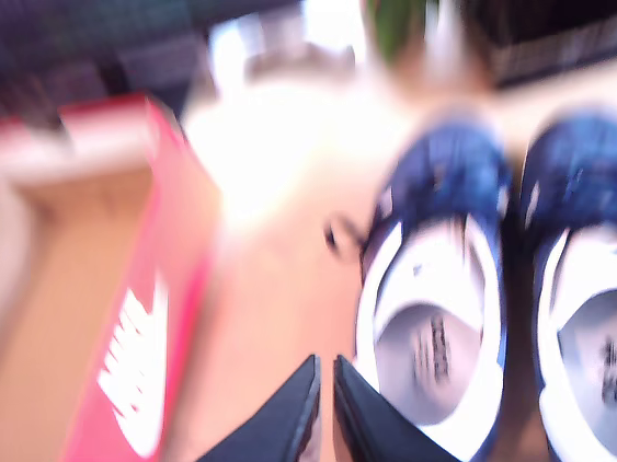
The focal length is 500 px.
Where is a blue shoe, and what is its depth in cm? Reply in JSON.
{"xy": [410, 268], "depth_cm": 26.9}
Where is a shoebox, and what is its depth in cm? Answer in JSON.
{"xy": [90, 221], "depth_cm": 48.9}
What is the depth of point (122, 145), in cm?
41.4
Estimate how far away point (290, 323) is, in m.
0.366
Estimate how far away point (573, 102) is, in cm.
38.8
